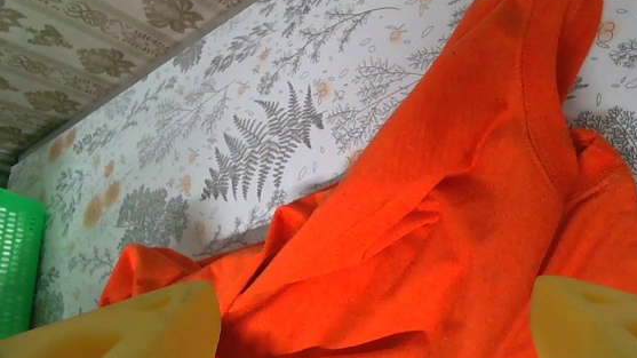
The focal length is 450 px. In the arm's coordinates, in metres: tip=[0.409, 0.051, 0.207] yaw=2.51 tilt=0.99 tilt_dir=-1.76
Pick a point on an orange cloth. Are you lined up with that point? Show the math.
Orange cloth: pixel (458, 198)
Where the gripper would land if lowered vertically: (566, 311)
Error right in the image ≈ -0.044 m
Error up in the image ≈ 0.063 m
Image right, in the arm's axes = (cos(yaw), sin(yaw)) = (cos(2.51), sin(2.51)) = (-0.807, 0.590)
Image up, in the arm's axes = (-sin(yaw), cos(yaw)) = (-0.590, -0.807)
Move = error right × image right + error up × image up = -0.044 × (-0.807, 0.590) + 0.063 × (-0.590, -0.807) = (-0.002, -0.077) m
Goal = tip + move = (0.409, 0.051) + (-0.002, -0.077) = (0.407, -0.026) m
Distance to move = √((-0.002)² + (-0.077)²) = 0.077 m
Lined up (within 0.02 m)? 0.077 ≥ 0.02, so no
